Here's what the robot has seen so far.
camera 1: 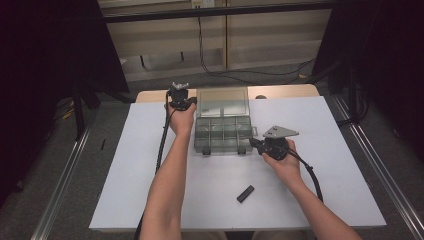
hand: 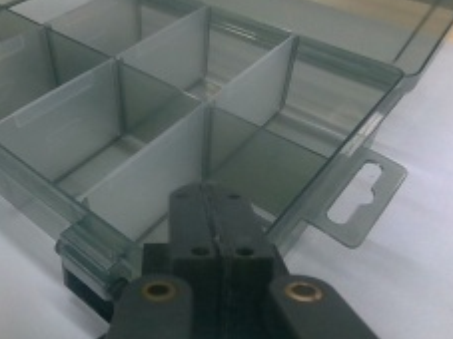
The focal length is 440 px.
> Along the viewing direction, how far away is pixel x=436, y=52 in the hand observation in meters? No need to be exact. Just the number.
0.27
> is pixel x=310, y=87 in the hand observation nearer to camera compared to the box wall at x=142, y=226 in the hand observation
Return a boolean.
False
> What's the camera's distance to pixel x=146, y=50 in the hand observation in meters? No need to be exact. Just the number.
0.19
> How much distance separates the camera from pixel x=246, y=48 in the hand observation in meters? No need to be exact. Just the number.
0.22
